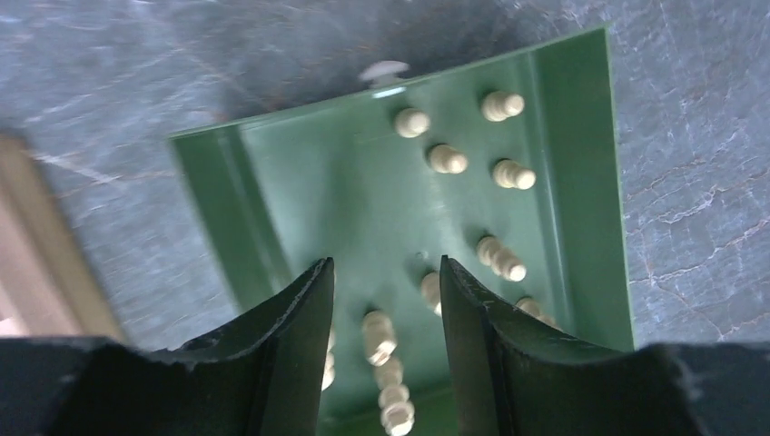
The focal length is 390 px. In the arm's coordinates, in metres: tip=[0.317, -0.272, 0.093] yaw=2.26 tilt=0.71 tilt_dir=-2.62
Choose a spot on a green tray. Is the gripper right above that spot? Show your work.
Green tray: at (313, 186)
Spot straight below the gripper: (368, 226)
Gap right in the image ≈ -0.030 m
Gap up in the image ≈ 0.023 m
Image right, in the arm's axes = (cos(yaw), sin(yaw)) = (cos(2.26), sin(2.26)) = (-0.636, 0.772)
Image up, in the arm's axes = (-sin(yaw), cos(yaw)) = (-0.772, -0.636)
Move = gap right × image right + gap up × image up = -0.030 × (-0.636, 0.772) + 0.023 × (-0.772, -0.636) = (0.001, -0.038) m
New position = tip + move = (0.317, -0.272) + (0.001, -0.038) = (0.318, -0.310) m
Distance to move = √(0.001² + (-0.038)²) = 0.038 m
Lined up (within 0.02 m)? 0.038 ≥ 0.02, so no
